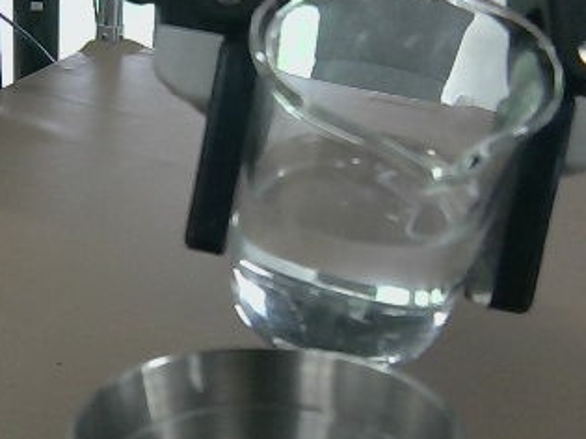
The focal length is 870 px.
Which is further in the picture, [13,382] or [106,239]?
[106,239]

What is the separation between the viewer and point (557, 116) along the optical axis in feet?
0.54

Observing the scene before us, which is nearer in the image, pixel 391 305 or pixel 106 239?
pixel 391 305

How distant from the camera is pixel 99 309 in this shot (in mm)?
656

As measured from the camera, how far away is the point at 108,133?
0.99m

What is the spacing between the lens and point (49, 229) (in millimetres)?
759

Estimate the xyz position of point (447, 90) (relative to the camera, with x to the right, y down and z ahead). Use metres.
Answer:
(0.026, -0.022, 0.155)

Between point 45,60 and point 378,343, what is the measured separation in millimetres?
1189

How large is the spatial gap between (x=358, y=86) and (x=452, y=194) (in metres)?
0.03

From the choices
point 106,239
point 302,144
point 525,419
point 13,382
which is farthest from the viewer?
point 106,239

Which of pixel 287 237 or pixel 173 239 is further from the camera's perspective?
pixel 173 239

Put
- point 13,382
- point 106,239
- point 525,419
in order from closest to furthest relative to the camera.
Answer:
point 13,382 < point 525,419 < point 106,239

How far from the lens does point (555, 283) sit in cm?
80.5

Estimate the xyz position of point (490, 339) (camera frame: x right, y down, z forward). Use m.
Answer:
(0.154, 0.095, 0.703)

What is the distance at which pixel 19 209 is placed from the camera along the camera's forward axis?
2.586 feet

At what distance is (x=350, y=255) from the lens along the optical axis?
149mm

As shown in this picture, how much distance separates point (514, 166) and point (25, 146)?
0.84 meters

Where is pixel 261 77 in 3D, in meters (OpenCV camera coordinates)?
(-0.005, -0.024, 0.146)

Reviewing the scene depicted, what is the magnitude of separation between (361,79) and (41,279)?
57.5cm

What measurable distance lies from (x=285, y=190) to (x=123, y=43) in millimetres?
1254

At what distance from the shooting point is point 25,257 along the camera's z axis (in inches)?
27.93

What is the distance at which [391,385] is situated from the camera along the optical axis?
13.5cm

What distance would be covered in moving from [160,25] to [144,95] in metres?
0.99
